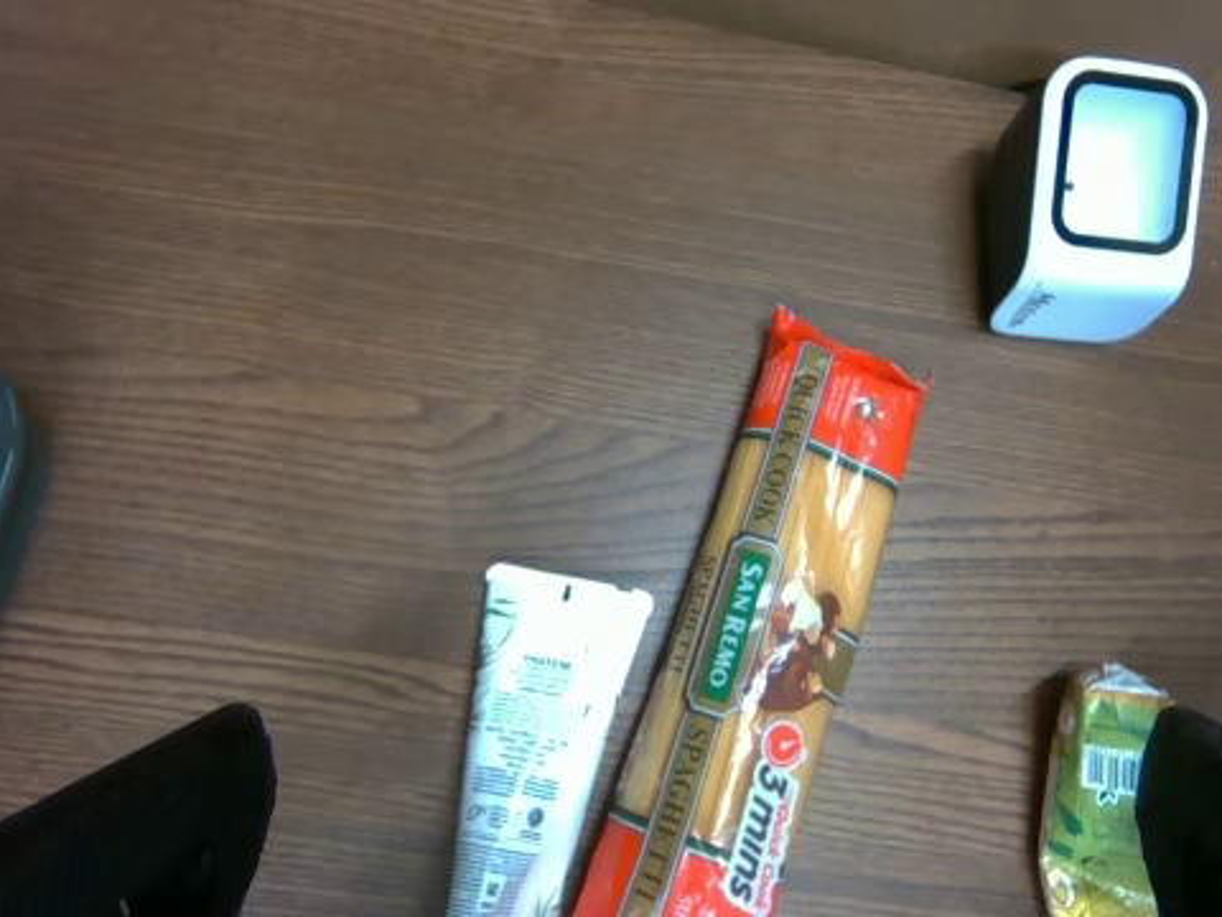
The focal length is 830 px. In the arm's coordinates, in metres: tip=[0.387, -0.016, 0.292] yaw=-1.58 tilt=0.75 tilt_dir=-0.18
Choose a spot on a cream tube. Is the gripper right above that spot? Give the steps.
Cream tube: at (563, 625)
Spot straight below the gripper: (588, 710)
Offset right in the picture ~ -0.012 m
Offset up in the picture ~ 0.036 m
Picture right, in the arm's axes = (cos(yaw), sin(yaw)) = (cos(-1.58), sin(-1.58)) = (-0.009, -1.000)
Picture up, in the arm's axes = (-sin(yaw), cos(yaw)) = (1.000, -0.009)
Move = offset right * picture right + offset up * picture up = -0.012 * (-0.009, -1.000) + 0.036 * (1.000, -0.009) = (0.036, 0.012) m
Target = tip + move = (0.387, -0.016) + (0.036, 0.012) = (0.423, -0.004) m
Length of the move = sqrt(0.036**2 + 0.012**2) = 0.038 m
Lined up (within 0.02 m)? 0.038 >= 0.02, so no
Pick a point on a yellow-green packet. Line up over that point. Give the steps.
Yellow-green packet: at (1093, 874)
Spot straight below the gripper: (588, 710)
Offset right in the picture ~ 0.228 m
Offset up in the picture ~ -0.070 m
Picture right, in the arm's axes = (cos(yaw), sin(yaw)) = (cos(-1.58), sin(-1.58)) = (-0.009, -1.000)
Picture up, in the arm's axes = (-sin(yaw), cos(yaw)) = (1.000, -0.009)
Move = offset right * picture right + offset up * picture up = 0.228 * (-0.009, -1.000) + (-0.070) * (1.000, -0.009) = (-0.072, -0.227) m
Target = tip + move = (0.387, -0.016) + (-0.072, -0.227) = (0.315, -0.243) m
Length of the move = sqrt((-0.072)**2 + (-0.227)**2) = 0.238 m
Lined up before moving (within 0.02 m)? 0.238 >= 0.02, so no
